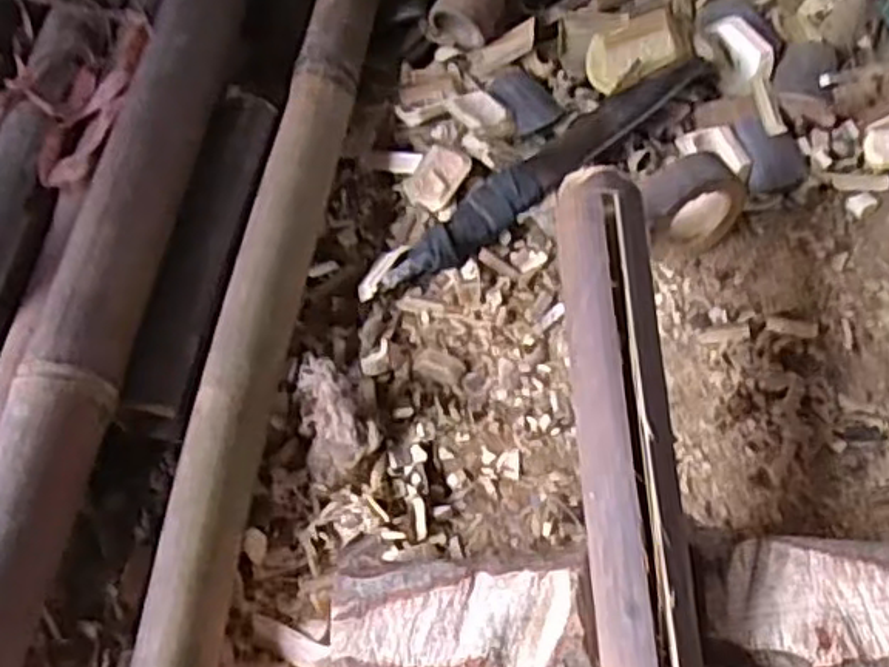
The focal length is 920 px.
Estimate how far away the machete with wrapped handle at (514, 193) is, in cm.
65.7
